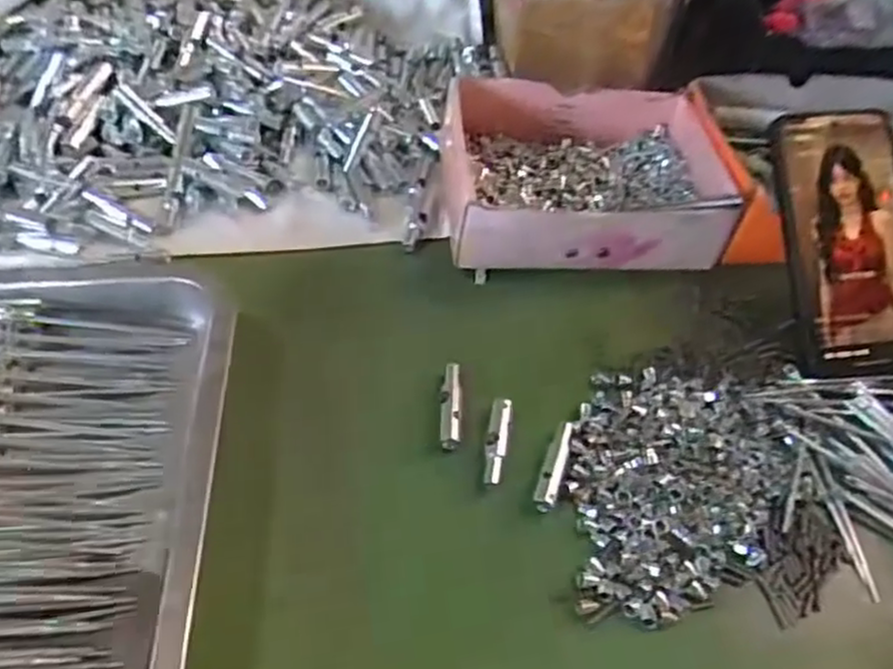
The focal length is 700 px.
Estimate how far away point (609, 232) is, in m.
0.443
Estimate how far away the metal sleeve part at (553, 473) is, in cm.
36.3
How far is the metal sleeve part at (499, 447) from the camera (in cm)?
37.1
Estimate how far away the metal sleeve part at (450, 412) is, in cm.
38.4
